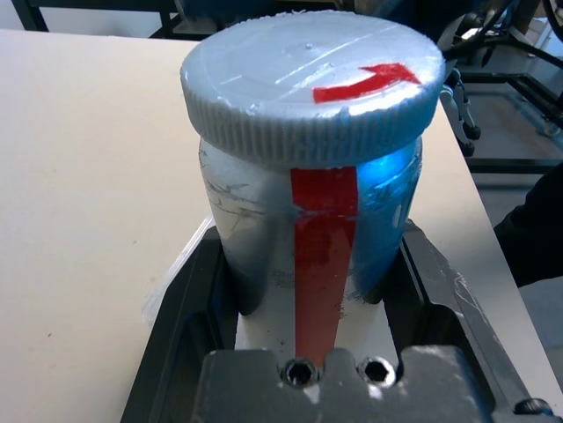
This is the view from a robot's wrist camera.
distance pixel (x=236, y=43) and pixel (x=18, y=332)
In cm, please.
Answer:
21.9
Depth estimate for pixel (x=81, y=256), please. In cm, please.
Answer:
24.9
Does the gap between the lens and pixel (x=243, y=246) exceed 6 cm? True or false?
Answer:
True.
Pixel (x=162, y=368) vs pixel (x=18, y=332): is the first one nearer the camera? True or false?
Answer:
True.
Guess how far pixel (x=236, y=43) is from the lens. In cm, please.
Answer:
8.4
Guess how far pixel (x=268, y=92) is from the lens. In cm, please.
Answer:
6.7
